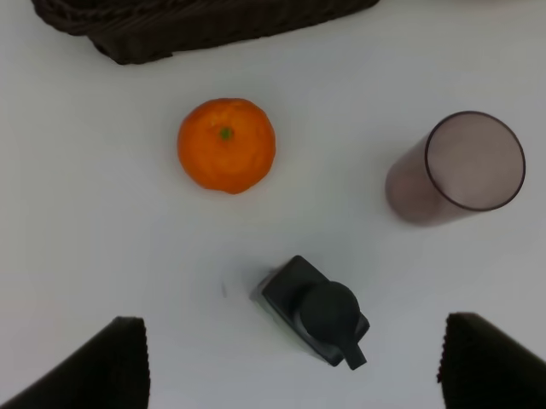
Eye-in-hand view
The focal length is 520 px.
Prompt: Taking x to grow rightward, would the offset dx = x_centre - x_object for the dark brown basket at (137, 31) be positive or negative?
Response: positive

Prompt: Suppose two grippers wait at opposite side edges of the image. Which one, left or right, has the shorter reach to the mauve cup?
Response: right

